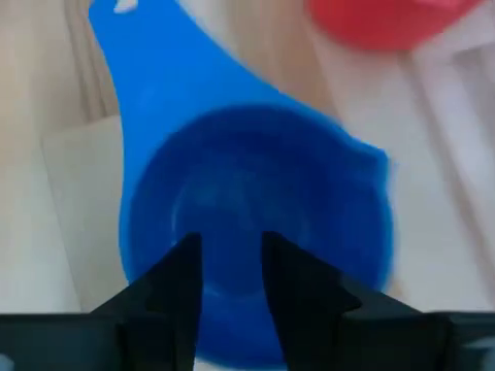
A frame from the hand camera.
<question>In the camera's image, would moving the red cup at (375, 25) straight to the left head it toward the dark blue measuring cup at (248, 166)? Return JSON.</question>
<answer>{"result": "yes"}</answer>
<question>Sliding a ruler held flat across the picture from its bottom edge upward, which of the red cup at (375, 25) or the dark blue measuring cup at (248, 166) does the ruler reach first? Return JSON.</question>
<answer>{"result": "the dark blue measuring cup"}</answer>
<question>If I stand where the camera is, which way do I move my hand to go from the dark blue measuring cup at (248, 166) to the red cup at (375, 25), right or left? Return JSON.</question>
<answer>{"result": "right"}</answer>
